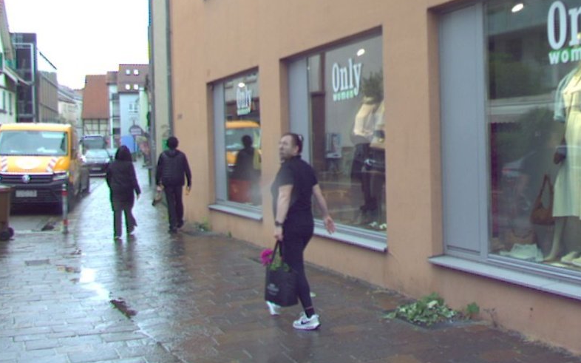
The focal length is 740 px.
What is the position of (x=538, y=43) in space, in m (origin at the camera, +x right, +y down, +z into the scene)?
(2.19, -1.18, 6.34)

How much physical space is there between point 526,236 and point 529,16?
1.92 m

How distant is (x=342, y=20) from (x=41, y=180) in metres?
12.3

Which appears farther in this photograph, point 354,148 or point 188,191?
point 188,191

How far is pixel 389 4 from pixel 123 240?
310 inches

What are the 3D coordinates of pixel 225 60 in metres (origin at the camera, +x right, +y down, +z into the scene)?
(-1.07, -1.98, 12.48)

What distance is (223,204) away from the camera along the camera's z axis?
1336 cm

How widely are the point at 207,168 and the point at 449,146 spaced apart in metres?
7.85

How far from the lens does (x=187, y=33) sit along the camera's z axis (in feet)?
48.9

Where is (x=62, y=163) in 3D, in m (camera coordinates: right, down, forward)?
(-5.71, -0.47, 19.01)

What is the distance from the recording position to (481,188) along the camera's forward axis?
241 inches

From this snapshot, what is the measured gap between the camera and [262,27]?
1075cm

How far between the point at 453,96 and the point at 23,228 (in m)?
12.2

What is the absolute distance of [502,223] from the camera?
623 centimetres

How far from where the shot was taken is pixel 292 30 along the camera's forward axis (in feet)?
31.6

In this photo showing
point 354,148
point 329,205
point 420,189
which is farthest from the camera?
point 354,148

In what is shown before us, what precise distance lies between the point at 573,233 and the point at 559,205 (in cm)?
71

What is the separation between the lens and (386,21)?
723 centimetres

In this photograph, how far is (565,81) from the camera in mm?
6103

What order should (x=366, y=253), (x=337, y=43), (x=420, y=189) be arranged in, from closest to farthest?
1. (x=420, y=189)
2. (x=366, y=253)
3. (x=337, y=43)

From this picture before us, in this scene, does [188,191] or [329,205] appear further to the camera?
[188,191]

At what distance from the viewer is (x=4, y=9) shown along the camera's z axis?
50743 millimetres

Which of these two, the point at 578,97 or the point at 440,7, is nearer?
the point at 578,97
